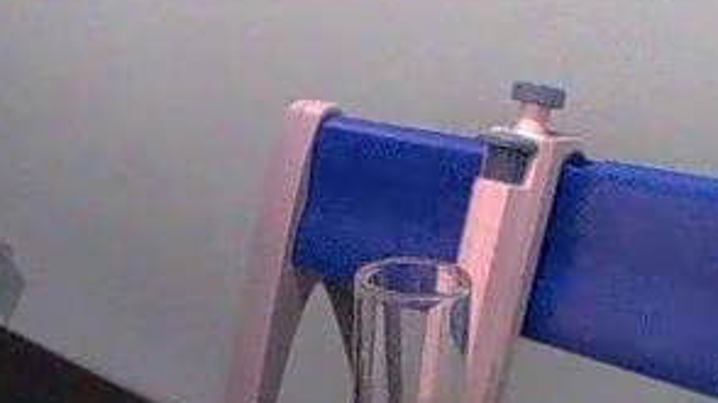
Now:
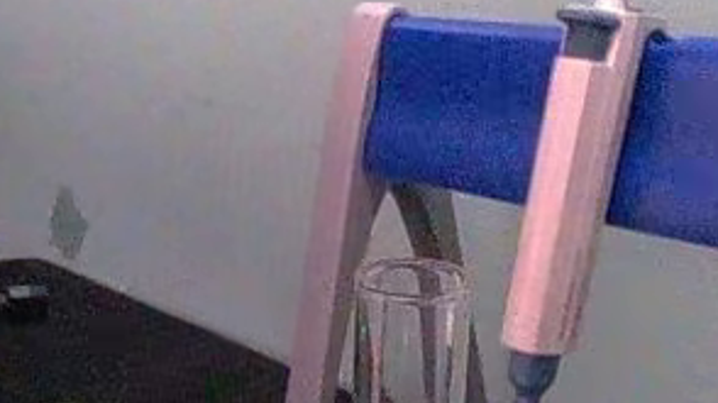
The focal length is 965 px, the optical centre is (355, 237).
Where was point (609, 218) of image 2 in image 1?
[524, 332]
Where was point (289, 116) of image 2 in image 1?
[229, 191]
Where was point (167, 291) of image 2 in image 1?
[101, 355]
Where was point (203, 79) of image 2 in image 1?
[147, 148]
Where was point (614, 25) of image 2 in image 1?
[532, 151]
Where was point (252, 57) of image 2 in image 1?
[196, 131]
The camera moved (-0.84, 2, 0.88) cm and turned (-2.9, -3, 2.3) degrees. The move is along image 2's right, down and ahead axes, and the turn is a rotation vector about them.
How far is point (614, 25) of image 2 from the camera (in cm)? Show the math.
Match in image 1: (532, 151)
Lens distortion: small
Without the rotation = (532, 151) rotated by (2.9, 3, -2.3) degrees = (581, 92)
Disparity in y = 92 - 25 = 67 px
Pixels from centre = 92 - 237 = -145 px
Depth = (focal length × move down - pixels from centre × move ahead) / disparity = (965 × 2 - (-145) × 0.88) / 67 = (1930 - (-127.6)) / 67 = 2057.6 / 67 = 30.7 cm
